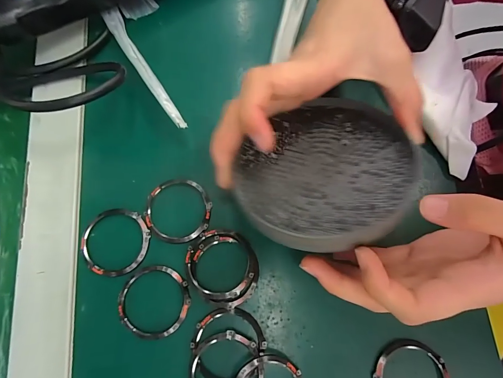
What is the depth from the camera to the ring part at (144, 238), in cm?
21.5
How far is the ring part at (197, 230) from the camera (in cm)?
22.0
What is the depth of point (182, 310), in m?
0.20
